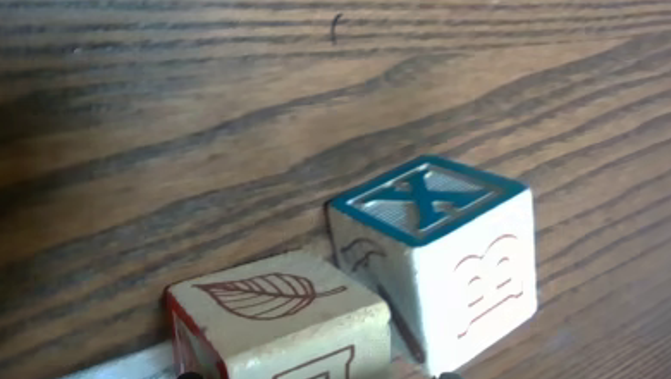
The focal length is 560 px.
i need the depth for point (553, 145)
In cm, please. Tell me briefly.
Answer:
From the lens, point (553, 145) is about 15.7 centimeters away.
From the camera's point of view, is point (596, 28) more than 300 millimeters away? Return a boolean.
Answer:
false
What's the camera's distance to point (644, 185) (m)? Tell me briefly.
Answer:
The distance from the camera to point (644, 185) is 0.189 meters.
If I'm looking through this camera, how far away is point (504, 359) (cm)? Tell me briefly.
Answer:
Relative to the camera, point (504, 359) sits at a depth of 17.1 centimeters.
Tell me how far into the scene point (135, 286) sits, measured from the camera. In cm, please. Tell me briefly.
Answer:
The camera is separated from point (135, 286) by 10.0 centimeters.
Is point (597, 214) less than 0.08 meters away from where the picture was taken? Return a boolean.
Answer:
false
